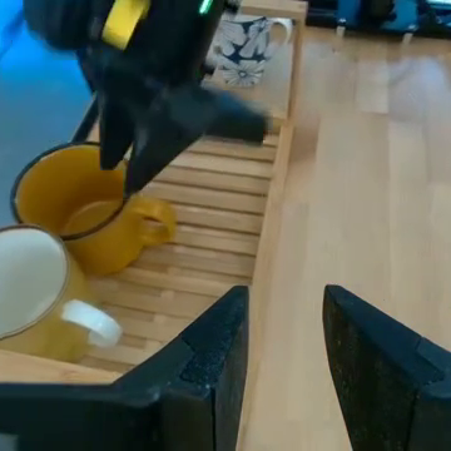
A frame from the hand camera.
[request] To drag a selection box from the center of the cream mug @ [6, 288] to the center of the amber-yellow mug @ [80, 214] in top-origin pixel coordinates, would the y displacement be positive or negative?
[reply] Negative.
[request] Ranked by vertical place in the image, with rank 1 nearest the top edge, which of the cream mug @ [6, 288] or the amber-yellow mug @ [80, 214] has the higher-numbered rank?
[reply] The cream mug.
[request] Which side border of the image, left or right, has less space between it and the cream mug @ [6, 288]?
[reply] Left.
